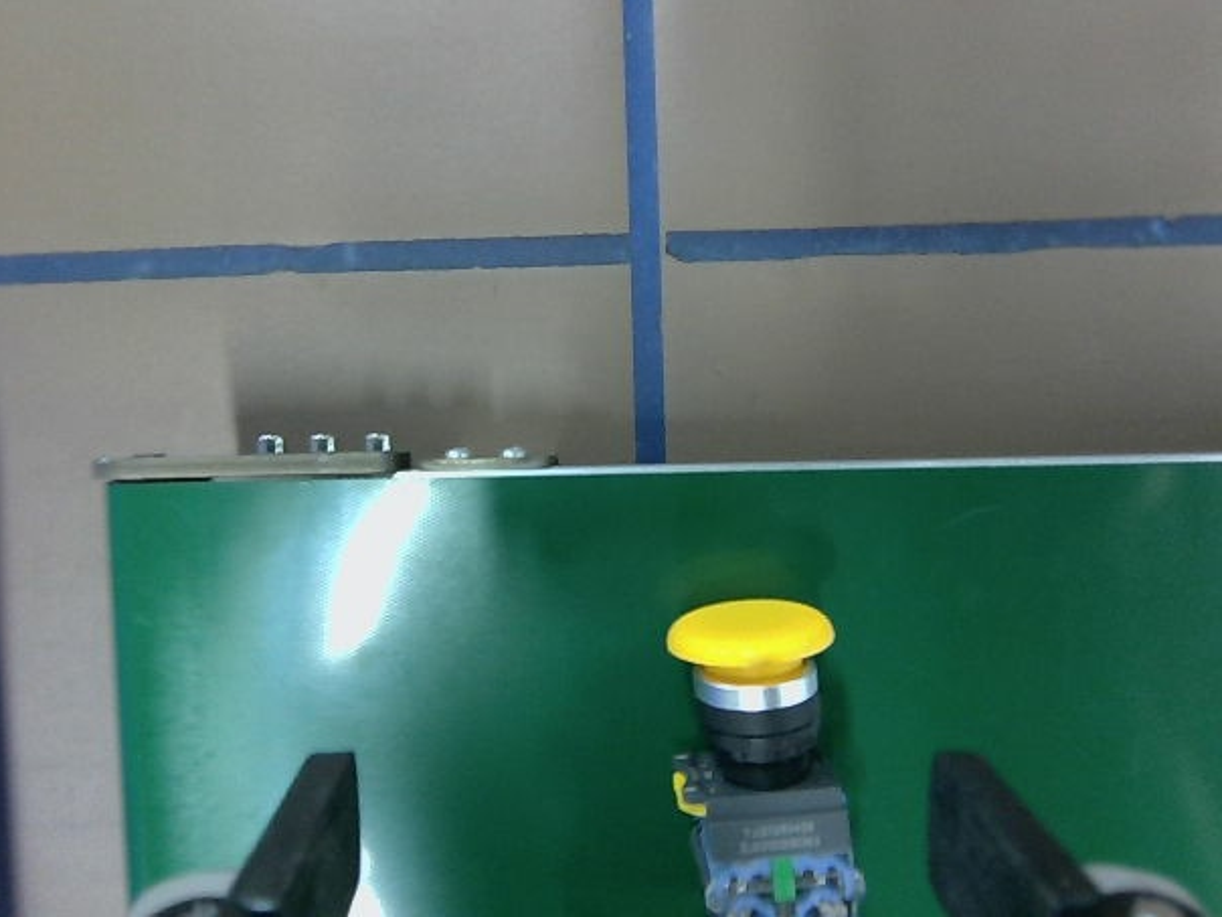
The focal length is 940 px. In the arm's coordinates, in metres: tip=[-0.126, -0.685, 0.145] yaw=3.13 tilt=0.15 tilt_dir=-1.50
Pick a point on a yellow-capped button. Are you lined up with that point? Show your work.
Yellow-capped button: pixel (747, 642)
Going straight down, the gripper lands at: (635, 668)
Gap right in the image ≈ 0.028 m
Gap up in the image ≈ 0.007 m
Image right, in the arm's axes = (cos(yaw), sin(yaw)) = (cos(3.13), sin(3.13)) = (-1.000, 0.012)
Image up, in the arm's axes = (-sin(yaw), cos(yaw)) = (-0.012, -1.000)
Move = gap right × image right + gap up × image up = 0.028 × (-1.000, 0.012) + 0.007 × (-0.012, -1.000) = (-0.028, -0.007) m
Goal = tip + move = (-0.126, -0.685) + (-0.028, -0.007) = (-0.154, -0.692) m
Distance to move = √((-0.028)² + (-0.007)²) = 0.029 m
Lined up (within 0.02 m)? 0.029 ≥ 0.02, so no
